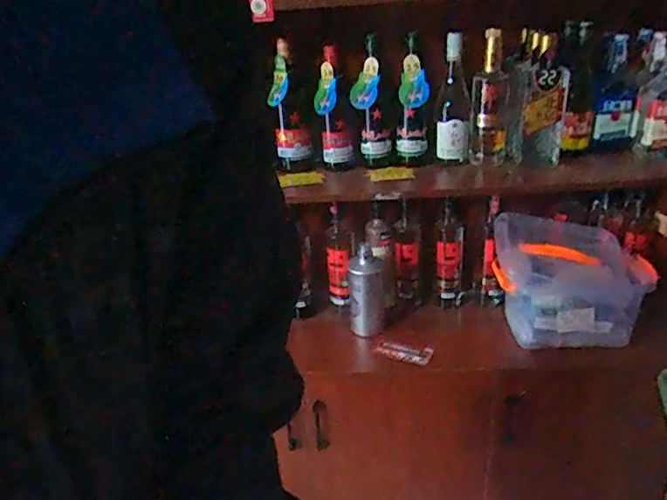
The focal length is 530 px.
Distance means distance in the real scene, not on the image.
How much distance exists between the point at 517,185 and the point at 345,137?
1.163ft

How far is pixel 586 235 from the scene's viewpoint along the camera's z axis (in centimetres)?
112.9

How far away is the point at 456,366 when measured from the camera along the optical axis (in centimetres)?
120.1

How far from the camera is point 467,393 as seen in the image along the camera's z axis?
47.01 inches

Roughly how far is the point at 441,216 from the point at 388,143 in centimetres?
19.6

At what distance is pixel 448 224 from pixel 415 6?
0.434 meters

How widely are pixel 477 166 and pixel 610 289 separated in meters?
0.344

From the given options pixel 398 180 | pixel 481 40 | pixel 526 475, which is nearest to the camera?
pixel 481 40

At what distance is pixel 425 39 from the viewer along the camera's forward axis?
0.987 meters

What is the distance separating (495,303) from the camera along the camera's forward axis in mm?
1249

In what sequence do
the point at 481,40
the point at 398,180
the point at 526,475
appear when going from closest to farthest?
the point at 481,40, the point at 398,180, the point at 526,475

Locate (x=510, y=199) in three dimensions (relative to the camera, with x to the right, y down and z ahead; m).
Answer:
(0.357, -0.101, 1.074)

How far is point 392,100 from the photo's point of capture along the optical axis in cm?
104.1

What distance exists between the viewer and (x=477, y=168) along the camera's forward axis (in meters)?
1.068

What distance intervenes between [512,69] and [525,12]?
9.8 centimetres

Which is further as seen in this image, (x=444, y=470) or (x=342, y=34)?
(x=444, y=470)

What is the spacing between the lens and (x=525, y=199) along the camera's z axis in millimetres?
1065

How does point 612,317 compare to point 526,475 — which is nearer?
point 612,317

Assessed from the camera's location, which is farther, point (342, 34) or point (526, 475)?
point (526, 475)

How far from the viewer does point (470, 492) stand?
1203mm

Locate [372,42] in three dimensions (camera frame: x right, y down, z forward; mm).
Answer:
(74, -397, 1018)

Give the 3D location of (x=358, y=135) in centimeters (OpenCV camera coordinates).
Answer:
(5.0, -22.7, 106.1)

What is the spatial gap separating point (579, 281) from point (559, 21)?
0.474 metres
